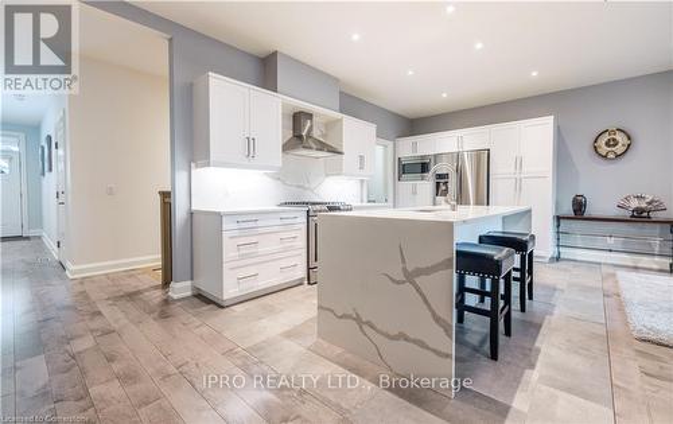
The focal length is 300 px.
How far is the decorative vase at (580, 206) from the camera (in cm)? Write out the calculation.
Endpoints: (579, 194), (579, 216)
Physical size ≈ 33.3 cm
Apparent size = 216 - 194 = 22 px
Distance = focal length * physical size / apparent size = 300 * 33.3 / 22 = 454.1 cm
